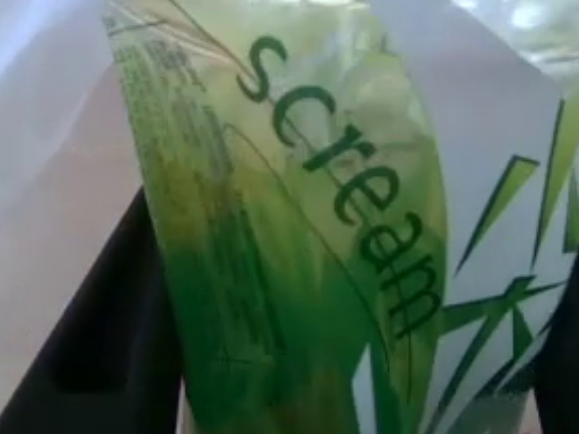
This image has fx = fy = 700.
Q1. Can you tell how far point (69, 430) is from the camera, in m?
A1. Around 0.077 m.

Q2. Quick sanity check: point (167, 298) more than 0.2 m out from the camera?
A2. no

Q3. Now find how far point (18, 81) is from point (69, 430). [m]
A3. Approximately 0.136 m.

